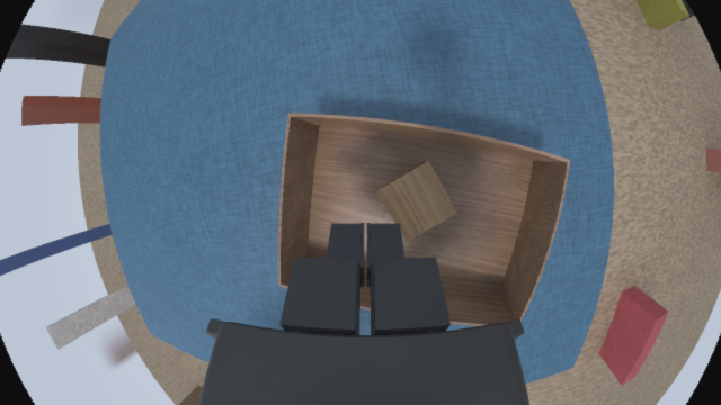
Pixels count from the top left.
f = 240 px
* **closest to lens, the block located at (417,200) or pixel (141,306):** the block located at (417,200)
* **distance camera to the bin located at (477,180):** 180 millimetres
* **nearer the camera, pixel (592,114) or pixel (138,219):** pixel (592,114)
* **the bin located at (477,180)–the block located at (417,200) distance:** 67 millimetres
* **depth of pixel (240,221):** 239 millimetres
* **closer one (pixel (163,255), pixel (554,271)):** pixel (554,271)
* **pixel (492,56) depth:** 160 millimetres
